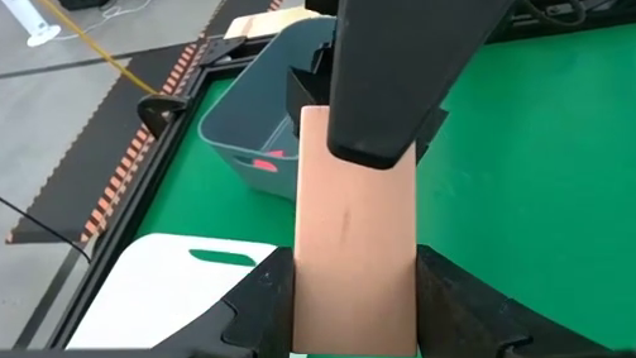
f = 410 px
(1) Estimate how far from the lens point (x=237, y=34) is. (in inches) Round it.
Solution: 25 in.
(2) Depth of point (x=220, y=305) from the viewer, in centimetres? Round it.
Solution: 7 cm.
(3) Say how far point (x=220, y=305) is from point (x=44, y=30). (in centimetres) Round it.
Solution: 400 cm.
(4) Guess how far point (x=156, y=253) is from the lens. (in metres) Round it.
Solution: 0.29 m.
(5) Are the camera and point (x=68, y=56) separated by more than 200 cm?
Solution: Yep.
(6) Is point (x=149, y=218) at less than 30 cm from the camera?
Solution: Nope.
